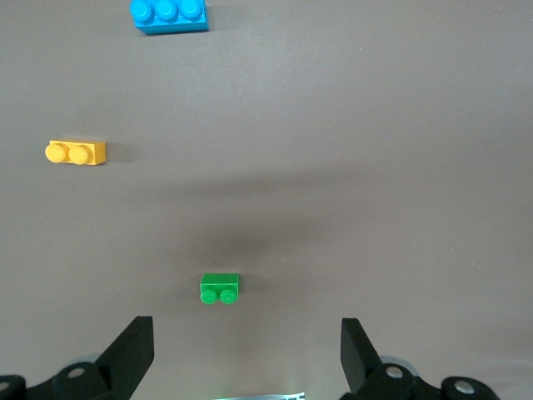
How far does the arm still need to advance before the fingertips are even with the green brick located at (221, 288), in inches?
14.7in
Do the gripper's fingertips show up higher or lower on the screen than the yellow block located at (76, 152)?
lower
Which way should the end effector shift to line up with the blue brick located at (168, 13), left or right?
left
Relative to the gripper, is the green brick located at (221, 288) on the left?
yep
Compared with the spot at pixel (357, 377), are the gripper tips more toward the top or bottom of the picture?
top
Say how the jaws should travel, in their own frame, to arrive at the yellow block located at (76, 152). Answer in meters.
left by 0.262m; up by 0.109m; forward by 0.297m
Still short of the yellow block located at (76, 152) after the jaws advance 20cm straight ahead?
yep
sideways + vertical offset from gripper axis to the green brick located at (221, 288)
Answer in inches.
left by 2.8in; down by 4.5in
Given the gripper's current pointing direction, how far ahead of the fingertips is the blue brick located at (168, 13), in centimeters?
27.3cm
